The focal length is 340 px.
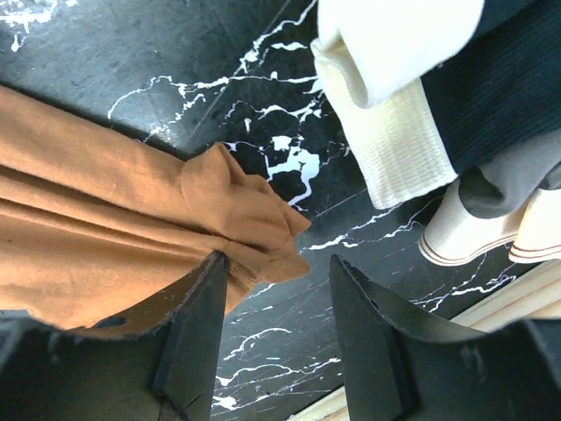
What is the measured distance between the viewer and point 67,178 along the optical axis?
12.3 cm

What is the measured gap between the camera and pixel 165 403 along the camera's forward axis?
6.4cm

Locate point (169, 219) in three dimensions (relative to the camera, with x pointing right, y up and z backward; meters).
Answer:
(-0.046, -0.002, -0.138)

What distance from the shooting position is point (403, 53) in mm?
88

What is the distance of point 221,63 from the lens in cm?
12.4

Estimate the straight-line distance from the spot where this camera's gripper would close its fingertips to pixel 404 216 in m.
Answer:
0.064

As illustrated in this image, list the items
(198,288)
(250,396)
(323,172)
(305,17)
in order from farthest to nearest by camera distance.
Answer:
(250,396), (323,172), (305,17), (198,288)

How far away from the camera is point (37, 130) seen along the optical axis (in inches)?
4.64

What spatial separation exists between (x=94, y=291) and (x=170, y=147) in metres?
0.065

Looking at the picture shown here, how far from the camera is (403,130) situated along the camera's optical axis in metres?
0.123

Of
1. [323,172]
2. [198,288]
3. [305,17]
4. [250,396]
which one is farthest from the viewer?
[250,396]

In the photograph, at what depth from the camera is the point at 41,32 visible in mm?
113

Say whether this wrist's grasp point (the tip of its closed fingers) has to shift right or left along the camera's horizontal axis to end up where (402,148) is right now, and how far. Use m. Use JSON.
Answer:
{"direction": "right", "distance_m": 0.045}

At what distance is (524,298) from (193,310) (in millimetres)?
181

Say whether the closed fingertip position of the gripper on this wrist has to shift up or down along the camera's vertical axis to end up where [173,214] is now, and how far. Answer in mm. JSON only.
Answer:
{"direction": "up", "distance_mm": 19}

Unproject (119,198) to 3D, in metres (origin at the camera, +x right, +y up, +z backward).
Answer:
(-0.062, 0.006, -0.130)

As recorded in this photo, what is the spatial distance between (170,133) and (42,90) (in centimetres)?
4.5

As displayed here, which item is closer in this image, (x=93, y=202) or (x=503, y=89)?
(x=503, y=89)

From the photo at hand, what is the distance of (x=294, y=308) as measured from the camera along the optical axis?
179 mm

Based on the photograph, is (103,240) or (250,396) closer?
(103,240)

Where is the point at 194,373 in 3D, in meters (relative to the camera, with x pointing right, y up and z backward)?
(-0.020, -0.036, -0.077)

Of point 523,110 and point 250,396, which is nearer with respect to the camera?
point 523,110

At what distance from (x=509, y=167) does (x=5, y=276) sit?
18.6 centimetres

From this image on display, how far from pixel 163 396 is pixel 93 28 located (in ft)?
0.384

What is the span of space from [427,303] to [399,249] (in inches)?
1.69

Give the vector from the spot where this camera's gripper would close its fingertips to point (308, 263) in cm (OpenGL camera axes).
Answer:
(1.4, -0.5, -1.9)

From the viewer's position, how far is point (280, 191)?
150 mm
